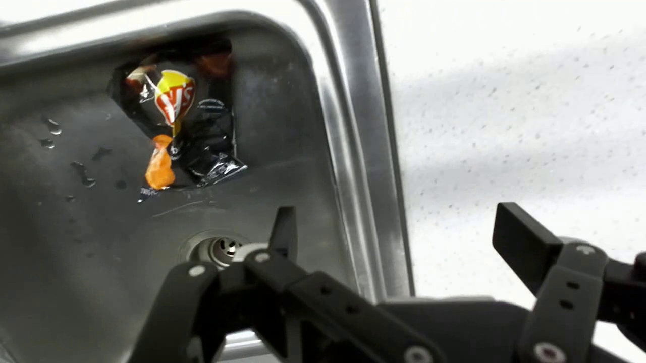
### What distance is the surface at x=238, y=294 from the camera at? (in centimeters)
It's roughly 11.2 cm from the lens.

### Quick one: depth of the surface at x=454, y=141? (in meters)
Its depth is about 0.288 m.

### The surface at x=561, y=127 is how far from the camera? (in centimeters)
28.6 cm, roughly.

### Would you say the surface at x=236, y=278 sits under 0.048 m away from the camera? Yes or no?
no

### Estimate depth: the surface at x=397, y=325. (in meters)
It's 0.077 m away.

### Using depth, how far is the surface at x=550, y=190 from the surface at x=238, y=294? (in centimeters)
Around 28.6 cm.

